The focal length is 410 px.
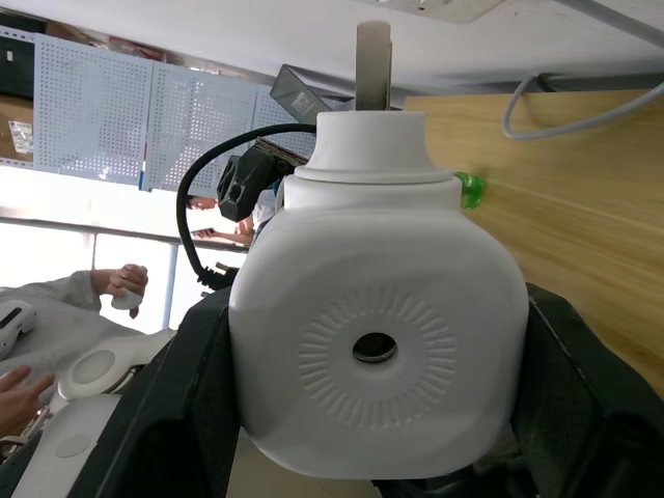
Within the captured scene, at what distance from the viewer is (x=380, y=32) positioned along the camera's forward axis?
8.3 cm

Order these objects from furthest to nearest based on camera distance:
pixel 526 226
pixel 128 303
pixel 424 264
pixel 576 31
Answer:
1. pixel 128 303
2. pixel 526 226
3. pixel 576 31
4. pixel 424 264

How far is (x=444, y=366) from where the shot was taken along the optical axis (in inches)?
3.00

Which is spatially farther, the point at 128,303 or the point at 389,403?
the point at 128,303

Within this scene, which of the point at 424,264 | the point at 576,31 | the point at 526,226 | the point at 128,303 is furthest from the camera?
the point at 128,303

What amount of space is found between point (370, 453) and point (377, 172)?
5.6 cm

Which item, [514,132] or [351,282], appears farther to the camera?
[514,132]

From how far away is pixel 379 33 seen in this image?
8.3 cm

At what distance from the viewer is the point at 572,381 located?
0.062 metres

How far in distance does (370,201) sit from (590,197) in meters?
0.347

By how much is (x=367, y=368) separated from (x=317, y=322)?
0.048 ft

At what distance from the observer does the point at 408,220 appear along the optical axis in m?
0.072

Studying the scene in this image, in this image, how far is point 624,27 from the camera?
23.9 centimetres

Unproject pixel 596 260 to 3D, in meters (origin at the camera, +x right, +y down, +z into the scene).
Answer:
(0.220, 0.013, 0.337)

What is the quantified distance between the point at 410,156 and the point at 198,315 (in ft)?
0.165

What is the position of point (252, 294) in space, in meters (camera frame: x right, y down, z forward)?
(-0.014, 0.009, 0.072)

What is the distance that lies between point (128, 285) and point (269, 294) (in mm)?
969

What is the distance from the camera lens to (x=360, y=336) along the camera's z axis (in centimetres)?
7.6

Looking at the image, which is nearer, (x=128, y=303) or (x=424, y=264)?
(x=424, y=264)

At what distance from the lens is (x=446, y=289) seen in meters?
0.071

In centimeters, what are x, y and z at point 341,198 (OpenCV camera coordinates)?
(0.2, -0.9, 7.6)

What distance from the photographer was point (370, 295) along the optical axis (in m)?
0.072
